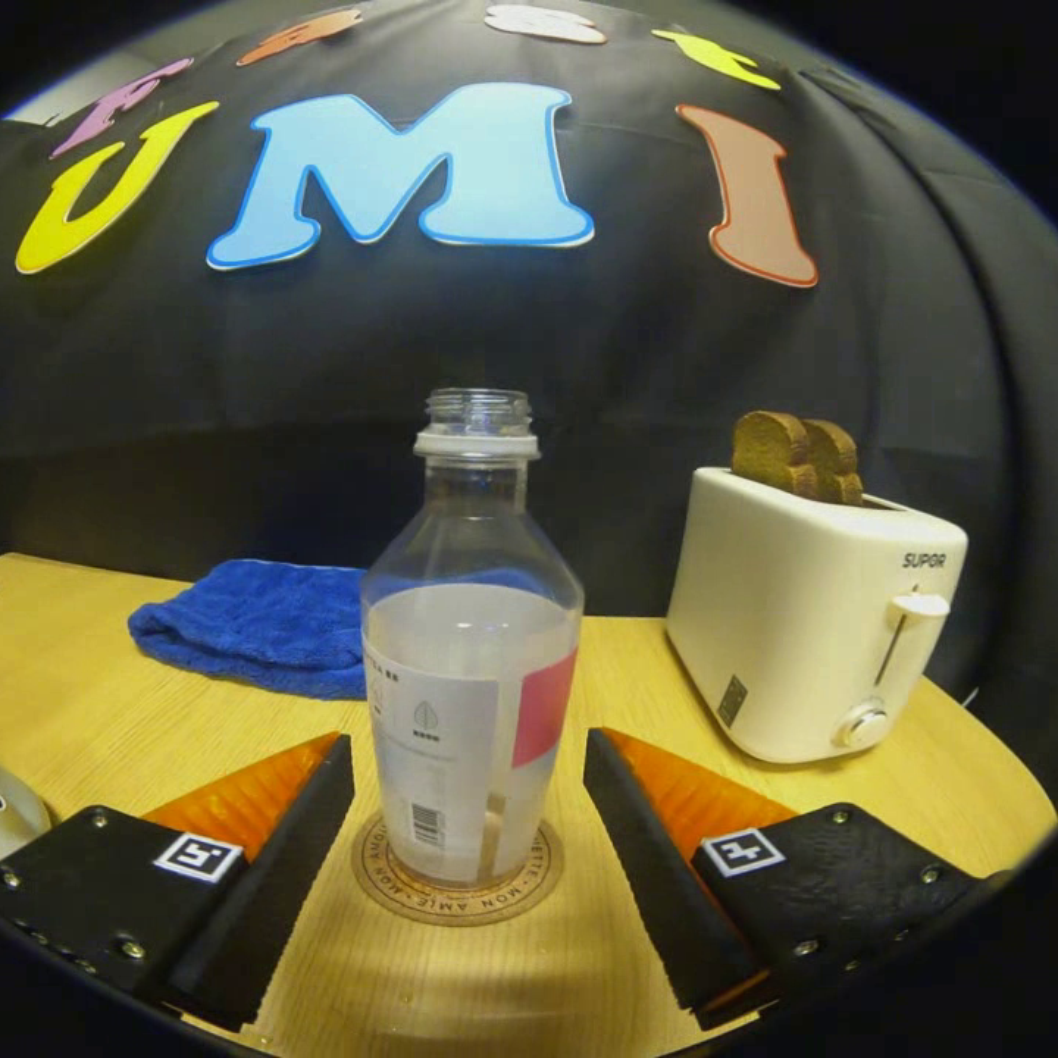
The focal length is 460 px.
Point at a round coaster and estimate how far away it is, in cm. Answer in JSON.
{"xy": [537, 883], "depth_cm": 13.3}
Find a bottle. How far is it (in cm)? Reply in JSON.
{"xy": [470, 589], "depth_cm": 9.4}
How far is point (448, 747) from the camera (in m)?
0.096
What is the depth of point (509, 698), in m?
0.092
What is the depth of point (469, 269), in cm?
32.6
